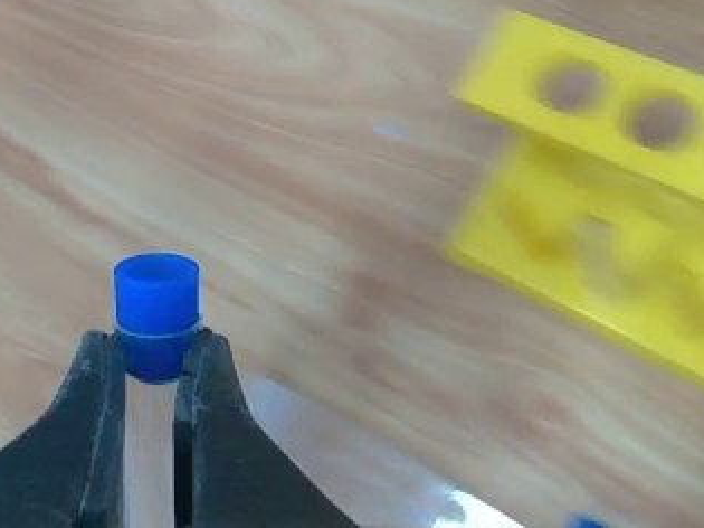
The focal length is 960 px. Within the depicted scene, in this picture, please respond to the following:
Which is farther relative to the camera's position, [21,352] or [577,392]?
[21,352]

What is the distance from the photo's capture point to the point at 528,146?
16.58 inches

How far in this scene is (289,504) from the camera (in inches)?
3.34

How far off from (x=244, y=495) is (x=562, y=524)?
12.77 inches

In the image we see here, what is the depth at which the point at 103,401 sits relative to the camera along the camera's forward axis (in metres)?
0.111

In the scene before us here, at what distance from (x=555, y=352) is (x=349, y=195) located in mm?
117

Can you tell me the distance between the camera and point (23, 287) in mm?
498

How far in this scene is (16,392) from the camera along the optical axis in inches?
18.86

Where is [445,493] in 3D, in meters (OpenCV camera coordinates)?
(0.036, 0.093, 0.403)

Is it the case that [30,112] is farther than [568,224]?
Yes

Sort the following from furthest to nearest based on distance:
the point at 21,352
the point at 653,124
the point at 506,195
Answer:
the point at 21,352 → the point at 506,195 → the point at 653,124

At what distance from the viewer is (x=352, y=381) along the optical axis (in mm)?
428

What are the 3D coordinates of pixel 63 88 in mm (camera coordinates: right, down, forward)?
(-165, -100, 529)

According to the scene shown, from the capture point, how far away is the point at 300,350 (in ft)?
1.443

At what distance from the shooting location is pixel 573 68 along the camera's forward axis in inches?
13.73

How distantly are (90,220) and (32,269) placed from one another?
42 mm

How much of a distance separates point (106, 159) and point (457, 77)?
0.621 ft

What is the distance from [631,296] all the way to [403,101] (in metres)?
0.140

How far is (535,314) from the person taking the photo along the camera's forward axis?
0.415 meters

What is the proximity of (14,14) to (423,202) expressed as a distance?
0.290 m

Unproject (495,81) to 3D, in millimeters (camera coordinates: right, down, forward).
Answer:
(49, -65, 351)

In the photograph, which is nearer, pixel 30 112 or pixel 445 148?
pixel 445 148

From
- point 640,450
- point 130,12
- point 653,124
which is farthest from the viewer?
point 130,12
